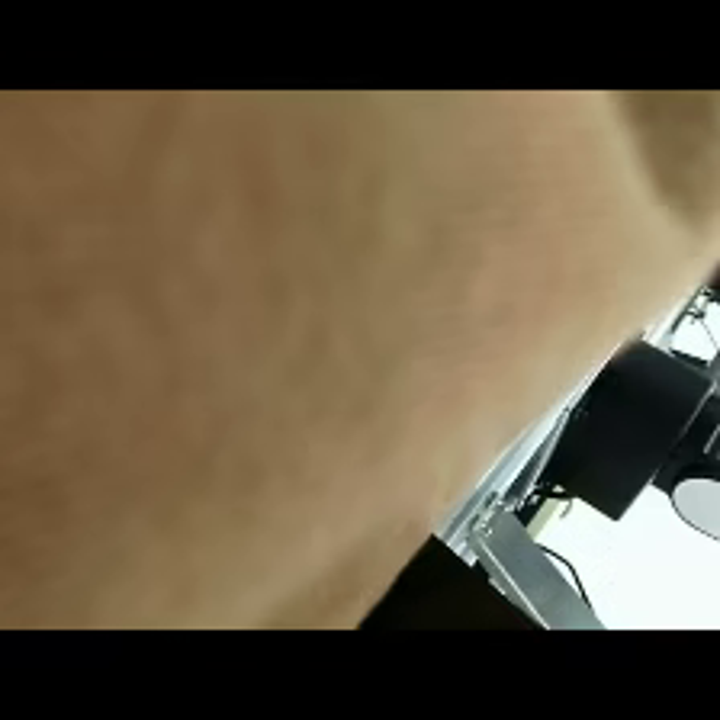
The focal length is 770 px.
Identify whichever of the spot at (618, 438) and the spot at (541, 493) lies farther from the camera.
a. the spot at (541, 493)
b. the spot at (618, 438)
a

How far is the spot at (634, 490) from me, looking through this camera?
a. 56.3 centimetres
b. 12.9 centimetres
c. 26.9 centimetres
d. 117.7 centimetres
a

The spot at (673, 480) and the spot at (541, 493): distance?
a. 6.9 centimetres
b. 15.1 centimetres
b

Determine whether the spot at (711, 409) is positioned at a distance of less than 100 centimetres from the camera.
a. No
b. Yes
b

